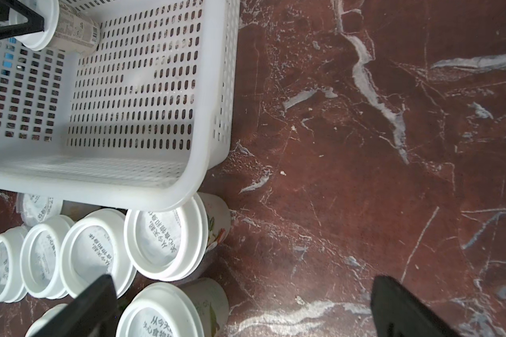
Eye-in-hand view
how far ahead along the gripper direction is the yogurt cup at (x=170, y=239)
[millimeters]
Answer:
95 millimetres
Distance from the jaw tips to the pale perforated basket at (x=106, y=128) along the approach axis in millimeters?
Answer:
255 millimetres
Is the robot's tool lined up with the yogurt cup at (x=170, y=239), allowing 50 millimetres of error?
Answer:
no
